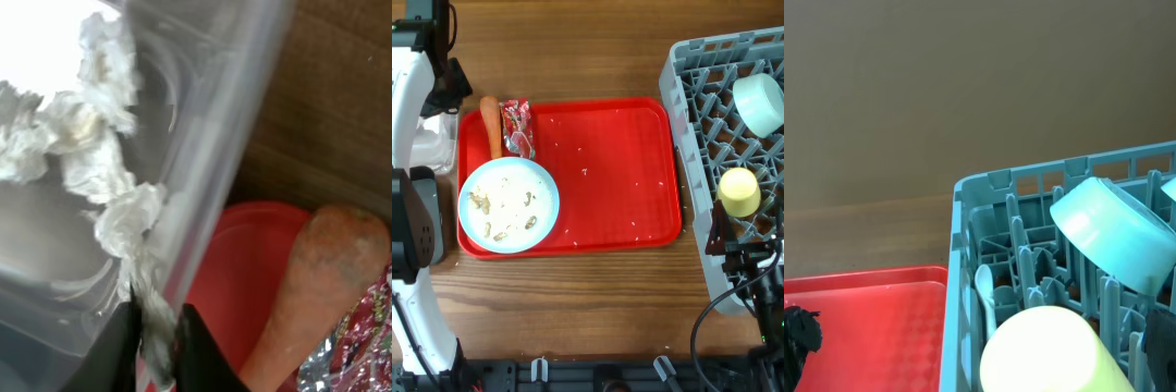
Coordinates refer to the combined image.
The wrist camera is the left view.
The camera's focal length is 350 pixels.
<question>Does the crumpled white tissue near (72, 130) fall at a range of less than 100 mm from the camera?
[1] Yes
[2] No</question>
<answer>[2] No</answer>
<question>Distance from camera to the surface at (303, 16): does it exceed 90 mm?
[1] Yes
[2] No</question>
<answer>[1] Yes</answer>
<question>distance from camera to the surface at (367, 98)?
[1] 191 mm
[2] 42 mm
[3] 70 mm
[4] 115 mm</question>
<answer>[1] 191 mm</answer>
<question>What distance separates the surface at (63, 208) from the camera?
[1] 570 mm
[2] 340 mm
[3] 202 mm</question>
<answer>[3] 202 mm</answer>
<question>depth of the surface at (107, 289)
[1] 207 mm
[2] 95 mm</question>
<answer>[1] 207 mm</answer>
